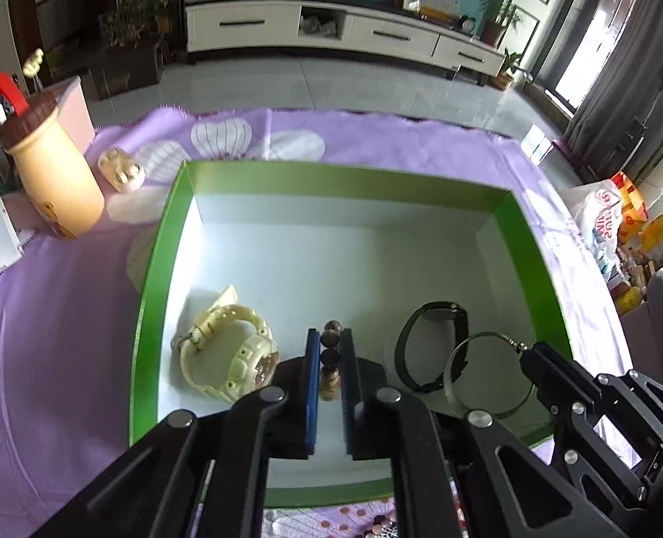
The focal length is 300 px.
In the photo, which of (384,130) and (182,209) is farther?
(384,130)

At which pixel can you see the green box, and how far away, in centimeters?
(154,265), 14.3 centimeters

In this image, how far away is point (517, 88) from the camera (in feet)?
6.270

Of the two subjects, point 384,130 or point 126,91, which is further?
point 126,91

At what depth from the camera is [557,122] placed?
1.702 meters

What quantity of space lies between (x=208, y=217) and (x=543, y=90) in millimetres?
2975

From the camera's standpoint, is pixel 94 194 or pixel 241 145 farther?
pixel 241 145

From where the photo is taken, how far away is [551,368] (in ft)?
0.381

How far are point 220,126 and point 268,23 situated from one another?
1.351m

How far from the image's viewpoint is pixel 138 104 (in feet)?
3.287

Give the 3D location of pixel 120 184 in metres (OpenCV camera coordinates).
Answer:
(-0.214, -0.085, 0.236)

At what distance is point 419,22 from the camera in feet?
3.914

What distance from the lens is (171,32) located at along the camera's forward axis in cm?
102.1

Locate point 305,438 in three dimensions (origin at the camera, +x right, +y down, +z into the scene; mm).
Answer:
(-6, 41, 63)

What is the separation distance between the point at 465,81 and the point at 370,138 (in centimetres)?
202.8

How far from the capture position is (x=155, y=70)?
1.013 meters

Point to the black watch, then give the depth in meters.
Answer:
(429,347), 0.218 meters

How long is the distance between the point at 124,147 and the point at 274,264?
0.248m

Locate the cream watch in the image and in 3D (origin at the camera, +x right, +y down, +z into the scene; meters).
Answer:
(227,356), at (-0.064, 0.054, 0.168)

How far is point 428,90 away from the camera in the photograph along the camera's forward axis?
4.690 feet
